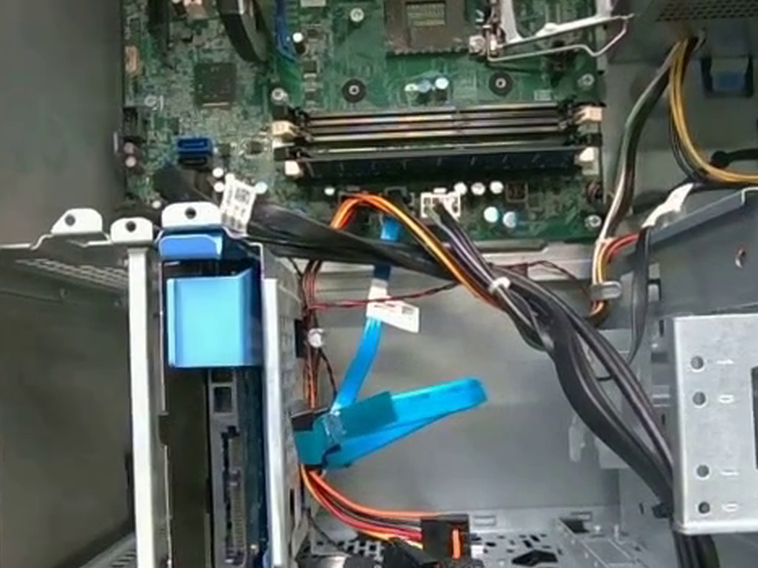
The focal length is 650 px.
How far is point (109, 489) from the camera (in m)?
0.299
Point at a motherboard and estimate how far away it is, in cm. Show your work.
Location: (374, 91)
Edge pixels: (127, 95), (600, 95)
Size in pixels = 600 - 127 = 473 px
Physical size ≈ 24.2 cm
Depth = focal length · physical size / size in pixels = 650 · 24.2 / 473 = 33.3 cm
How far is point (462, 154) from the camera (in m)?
0.296
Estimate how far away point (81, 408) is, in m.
0.281
